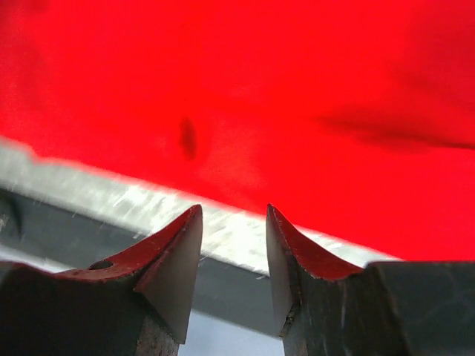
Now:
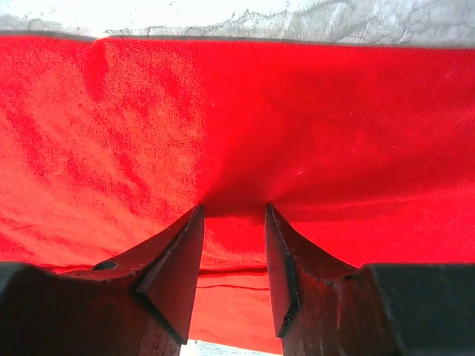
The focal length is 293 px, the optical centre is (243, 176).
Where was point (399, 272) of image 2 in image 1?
on the gripper
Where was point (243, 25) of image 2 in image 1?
out of view
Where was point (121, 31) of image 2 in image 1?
out of view
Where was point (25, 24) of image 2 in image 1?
out of view
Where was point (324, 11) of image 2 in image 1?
out of view
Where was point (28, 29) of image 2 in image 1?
out of view
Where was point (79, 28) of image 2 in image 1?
out of view
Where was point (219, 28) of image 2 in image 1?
out of view
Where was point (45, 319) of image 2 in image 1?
on the gripper
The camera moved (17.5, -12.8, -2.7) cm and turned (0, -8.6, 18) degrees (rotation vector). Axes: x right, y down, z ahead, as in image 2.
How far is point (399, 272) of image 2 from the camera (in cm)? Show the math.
Same point in image 1: it moves with the camera, so can't triangulate
Depth by eye ≈ 3.3 cm
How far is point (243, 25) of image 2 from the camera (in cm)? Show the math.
Same point in image 1: out of view, so can't triangulate
Depth by eye ≈ 9.6 cm
